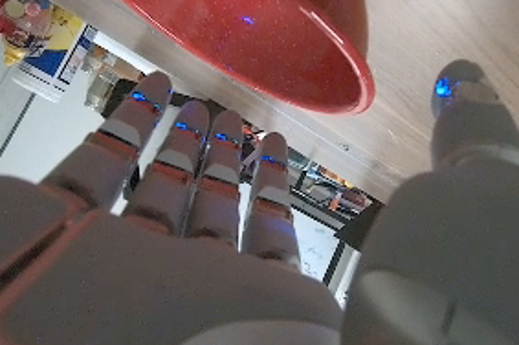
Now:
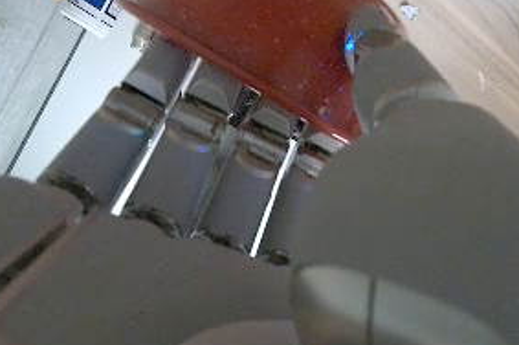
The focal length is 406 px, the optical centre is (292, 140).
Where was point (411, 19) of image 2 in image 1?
hidden
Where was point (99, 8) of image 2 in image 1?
[52, 74]
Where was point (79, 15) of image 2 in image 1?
[30, 81]
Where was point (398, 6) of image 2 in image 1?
hidden
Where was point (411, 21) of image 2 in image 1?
hidden
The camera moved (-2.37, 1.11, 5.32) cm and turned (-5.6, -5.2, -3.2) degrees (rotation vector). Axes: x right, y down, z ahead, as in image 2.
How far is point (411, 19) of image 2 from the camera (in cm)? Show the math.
In image 1: hidden, so can't triangulate
Depth by eye ≈ 33.7 cm
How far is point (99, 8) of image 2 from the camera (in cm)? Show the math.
In image 1: (52, 74)
Lens distortion: small, but non-square pixels can throw off triangulation
Depth by eye ≈ 90.2 cm
